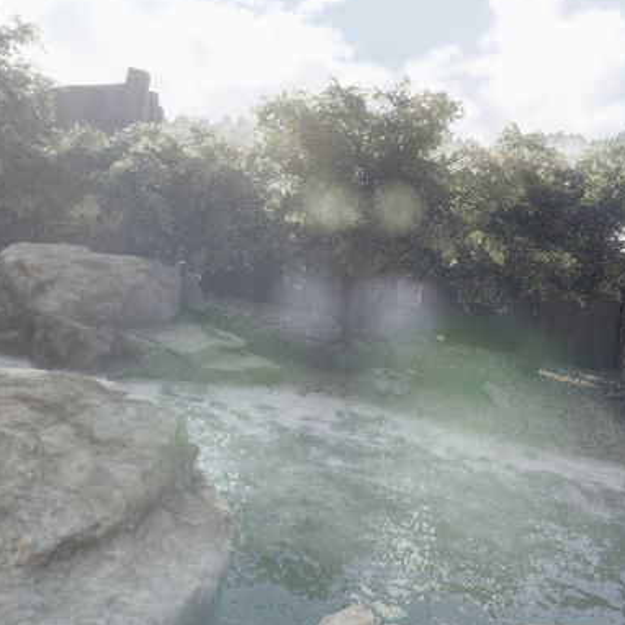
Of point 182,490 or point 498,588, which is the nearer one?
point 182,490

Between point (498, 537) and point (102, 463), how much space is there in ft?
32.5

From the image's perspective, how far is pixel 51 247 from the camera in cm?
1844

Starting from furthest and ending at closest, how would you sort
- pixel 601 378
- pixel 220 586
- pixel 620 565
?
pixel 601 378, pixel 620 565, pixel 220 586

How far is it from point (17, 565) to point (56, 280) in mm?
11381

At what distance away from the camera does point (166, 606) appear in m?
8.18

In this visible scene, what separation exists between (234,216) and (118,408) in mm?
16899

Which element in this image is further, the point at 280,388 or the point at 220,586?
the point at 280,388

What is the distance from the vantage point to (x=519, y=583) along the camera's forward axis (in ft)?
39.9

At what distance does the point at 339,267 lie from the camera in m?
23.6

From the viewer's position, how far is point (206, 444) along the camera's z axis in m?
15.7

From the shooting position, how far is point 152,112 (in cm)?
4050

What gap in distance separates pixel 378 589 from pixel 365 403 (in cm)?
874

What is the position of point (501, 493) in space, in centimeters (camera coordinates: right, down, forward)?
(562, 524, 1572)

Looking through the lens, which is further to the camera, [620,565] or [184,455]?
[620,565]

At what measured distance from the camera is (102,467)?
9147mm

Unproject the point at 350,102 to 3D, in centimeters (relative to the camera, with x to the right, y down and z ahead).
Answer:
(177, -955, 2262)

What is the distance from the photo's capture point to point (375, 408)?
19.5 metres

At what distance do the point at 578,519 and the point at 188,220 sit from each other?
18.7 metres

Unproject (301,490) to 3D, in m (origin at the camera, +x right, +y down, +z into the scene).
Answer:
(-0.20, 4.60, 14.64)

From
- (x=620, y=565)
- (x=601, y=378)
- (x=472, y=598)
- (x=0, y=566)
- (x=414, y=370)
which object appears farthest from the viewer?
(x=601, y=378)

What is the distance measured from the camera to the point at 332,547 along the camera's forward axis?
1265cm

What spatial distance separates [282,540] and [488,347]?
988 inches
